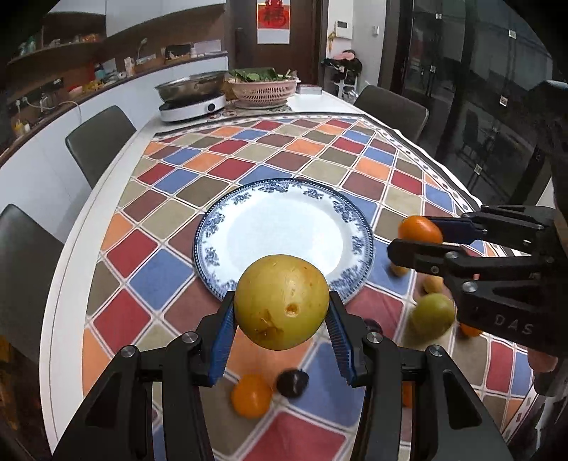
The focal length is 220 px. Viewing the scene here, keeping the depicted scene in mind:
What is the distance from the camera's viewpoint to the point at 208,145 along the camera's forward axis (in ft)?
1.488

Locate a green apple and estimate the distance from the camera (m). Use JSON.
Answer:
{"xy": [433, 314], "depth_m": 0.160}

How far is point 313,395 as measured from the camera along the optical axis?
15.5 cm

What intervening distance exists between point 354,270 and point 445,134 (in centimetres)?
150.7

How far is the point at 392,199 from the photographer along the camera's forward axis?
0.332 m

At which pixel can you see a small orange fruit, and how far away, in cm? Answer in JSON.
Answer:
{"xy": [251, 395], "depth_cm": 13.4}

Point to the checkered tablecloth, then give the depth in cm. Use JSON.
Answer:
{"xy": [220, 167], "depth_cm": 38.7}

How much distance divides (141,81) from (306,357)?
6.663ft

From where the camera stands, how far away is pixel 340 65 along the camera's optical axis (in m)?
1.483

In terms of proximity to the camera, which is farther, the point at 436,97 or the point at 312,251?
the point at 436,97

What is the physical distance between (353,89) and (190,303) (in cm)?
227.8

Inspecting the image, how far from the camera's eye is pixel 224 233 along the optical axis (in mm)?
268

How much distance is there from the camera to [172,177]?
1.212 feet

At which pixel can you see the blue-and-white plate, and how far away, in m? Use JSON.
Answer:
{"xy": [284, 234], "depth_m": 0.272}

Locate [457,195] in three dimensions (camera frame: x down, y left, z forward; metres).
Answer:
(-0.102, -0.389, 0.361)

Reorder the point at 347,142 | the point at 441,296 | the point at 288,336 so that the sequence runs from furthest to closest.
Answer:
the point at 347,142
the point at 441,296
the point at 288,336

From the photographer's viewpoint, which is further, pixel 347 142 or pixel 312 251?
pixel 347 142

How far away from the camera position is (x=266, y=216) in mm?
291

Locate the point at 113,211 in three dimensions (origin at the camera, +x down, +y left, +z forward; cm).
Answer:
(-5.5, 30.9, 31.1)

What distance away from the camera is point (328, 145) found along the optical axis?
1.482 ft

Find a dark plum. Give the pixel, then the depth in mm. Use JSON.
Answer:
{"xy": [292, 382], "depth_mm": 146}

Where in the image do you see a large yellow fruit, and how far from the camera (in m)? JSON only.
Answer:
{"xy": [281, 301], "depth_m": 0.087}

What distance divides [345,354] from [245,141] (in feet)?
1.610
